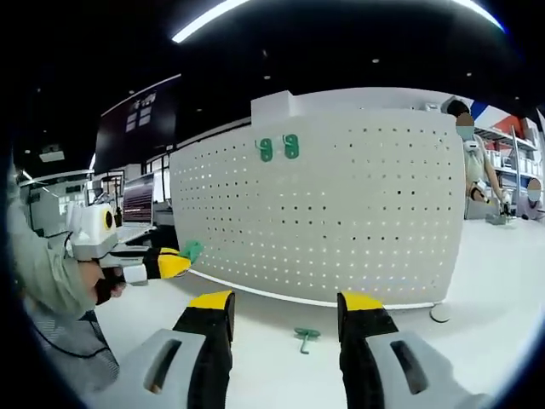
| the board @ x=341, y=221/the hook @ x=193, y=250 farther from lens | the board |
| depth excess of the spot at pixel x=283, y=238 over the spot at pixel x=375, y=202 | 0.076m |
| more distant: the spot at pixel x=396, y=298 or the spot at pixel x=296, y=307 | the spot at pixel x=296, y=307 |
